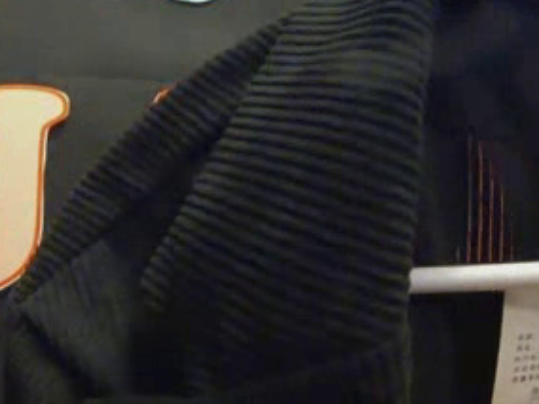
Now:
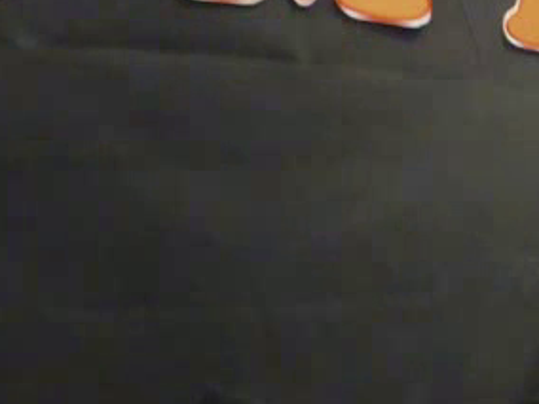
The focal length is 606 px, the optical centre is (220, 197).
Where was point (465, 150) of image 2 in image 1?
hidden
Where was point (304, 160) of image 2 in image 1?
out of view
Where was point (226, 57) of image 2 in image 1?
hidden
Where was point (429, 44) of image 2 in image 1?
hidden
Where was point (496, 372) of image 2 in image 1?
out of view
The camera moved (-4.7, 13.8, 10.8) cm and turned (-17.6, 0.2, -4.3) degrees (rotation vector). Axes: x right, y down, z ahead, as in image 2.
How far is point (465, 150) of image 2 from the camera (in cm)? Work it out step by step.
Same point in image 1: hidden, so can't triangulate
Depth by eye ~ 78.2 cm
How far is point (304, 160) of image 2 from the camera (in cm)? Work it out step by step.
Same point in image 1: out of view, so can't triangulate
Depth by eye ~ 72.9 cm
